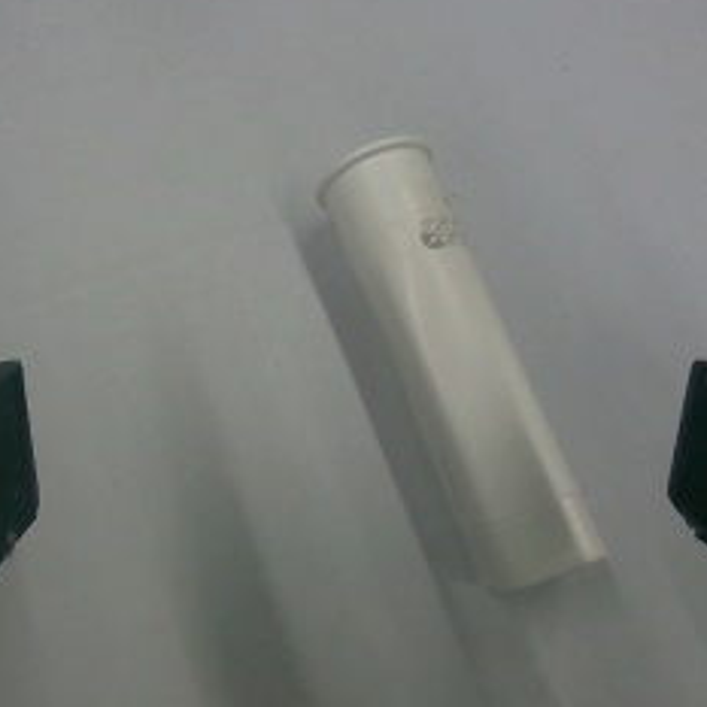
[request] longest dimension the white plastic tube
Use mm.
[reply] ~87 millimeters.
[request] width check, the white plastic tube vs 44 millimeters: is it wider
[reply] No.
